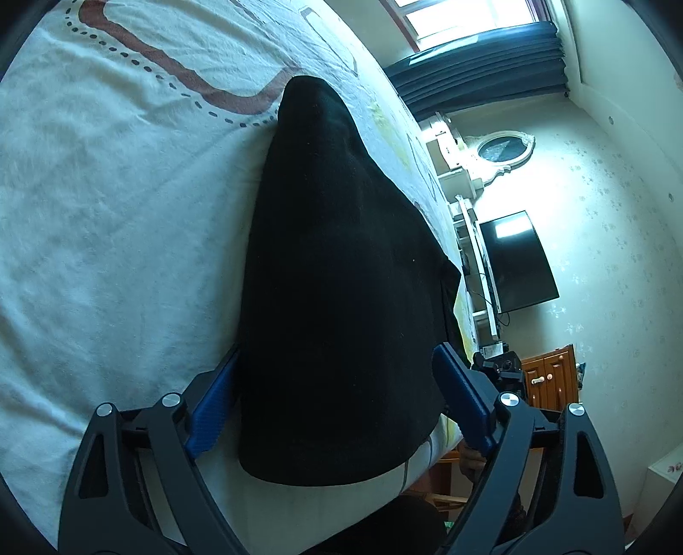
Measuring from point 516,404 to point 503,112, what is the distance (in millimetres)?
3732

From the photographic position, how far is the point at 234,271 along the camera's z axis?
123 mm

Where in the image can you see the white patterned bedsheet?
[106, 192]

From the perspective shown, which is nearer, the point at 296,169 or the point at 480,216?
the point at 296,169

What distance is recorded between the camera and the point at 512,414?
0.204ft

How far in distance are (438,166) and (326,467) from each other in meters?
2.63

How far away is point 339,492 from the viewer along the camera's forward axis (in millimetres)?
142

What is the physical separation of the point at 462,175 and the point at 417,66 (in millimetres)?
1322

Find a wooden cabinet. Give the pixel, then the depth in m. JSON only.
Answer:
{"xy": [550, 376], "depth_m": 1.149}

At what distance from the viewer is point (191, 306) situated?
0.10 metres

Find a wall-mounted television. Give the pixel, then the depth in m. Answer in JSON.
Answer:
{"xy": [516, 260], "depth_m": 1.703}

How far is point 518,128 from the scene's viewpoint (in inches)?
86.71

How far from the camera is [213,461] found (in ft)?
0.28

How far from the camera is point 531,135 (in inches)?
81.66

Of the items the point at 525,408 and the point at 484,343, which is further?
the point at 484,343

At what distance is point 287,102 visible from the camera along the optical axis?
0.532 ft

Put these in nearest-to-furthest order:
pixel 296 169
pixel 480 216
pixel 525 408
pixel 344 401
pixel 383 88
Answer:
pixel 525 408 → pixel 344 401 → pixel 296 169 → pixel 383 88 → pixel 480 216

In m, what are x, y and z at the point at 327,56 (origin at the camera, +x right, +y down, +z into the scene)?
(-0.021, -0.372, 0.325)

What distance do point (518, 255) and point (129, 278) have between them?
7.248ft

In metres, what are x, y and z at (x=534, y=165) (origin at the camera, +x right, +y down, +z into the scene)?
(2.024, -1.186, 1.994)
